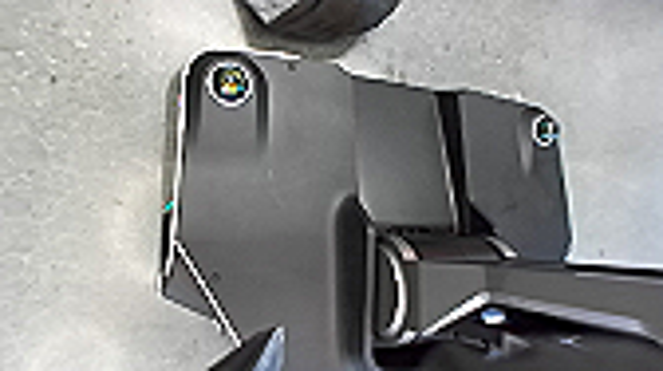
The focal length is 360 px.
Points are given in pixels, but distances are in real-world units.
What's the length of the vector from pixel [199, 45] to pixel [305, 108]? 0.37 metres.
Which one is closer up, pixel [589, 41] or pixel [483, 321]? Pixel [483, 321].
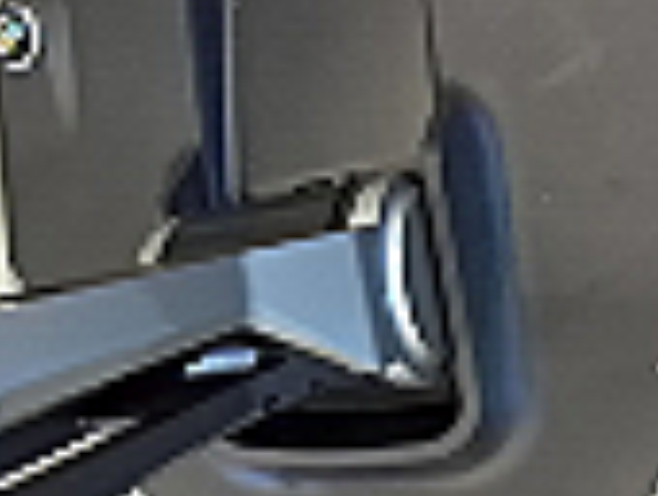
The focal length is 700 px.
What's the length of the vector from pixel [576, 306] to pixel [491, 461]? 0.11 metres.
